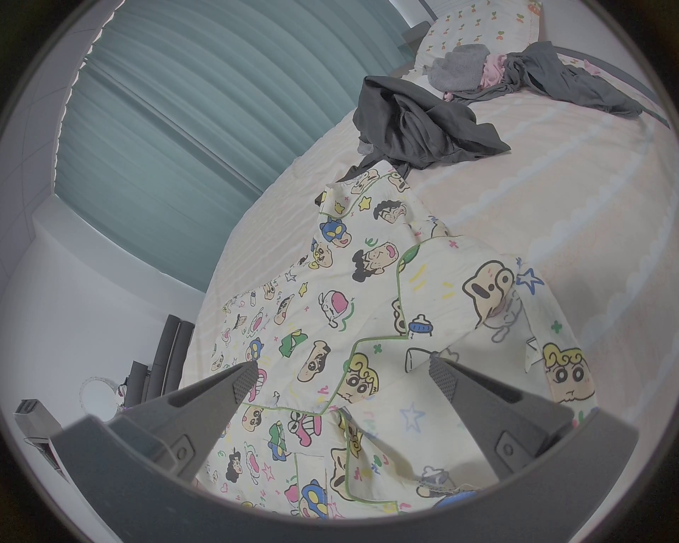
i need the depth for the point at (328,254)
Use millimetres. 250
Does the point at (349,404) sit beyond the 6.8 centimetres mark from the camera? yes
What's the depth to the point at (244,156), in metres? 1.126
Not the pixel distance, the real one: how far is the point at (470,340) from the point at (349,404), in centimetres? 12.1
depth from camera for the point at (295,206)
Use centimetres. 50.6
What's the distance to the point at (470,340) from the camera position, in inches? 4.5
